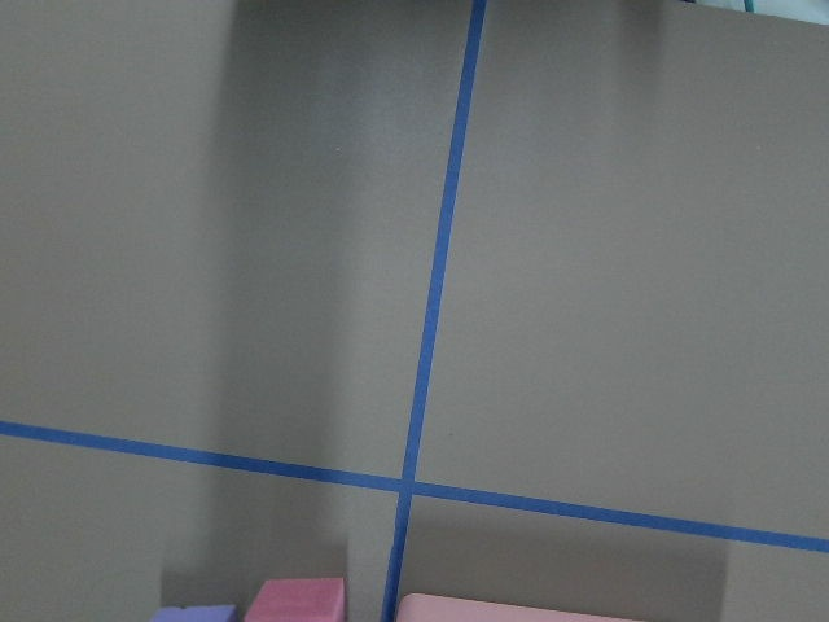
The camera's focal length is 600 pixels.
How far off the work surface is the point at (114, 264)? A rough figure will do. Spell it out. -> Zero centimetres
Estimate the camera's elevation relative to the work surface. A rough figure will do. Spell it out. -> Forty-six centimetres
